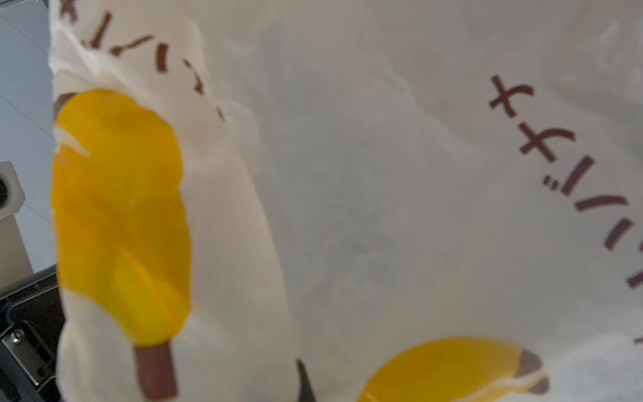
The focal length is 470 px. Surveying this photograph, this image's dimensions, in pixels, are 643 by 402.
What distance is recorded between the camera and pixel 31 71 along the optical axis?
718 mm

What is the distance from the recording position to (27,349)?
0.775 ft

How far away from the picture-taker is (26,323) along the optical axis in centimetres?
23.7

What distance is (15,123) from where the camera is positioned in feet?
2.312
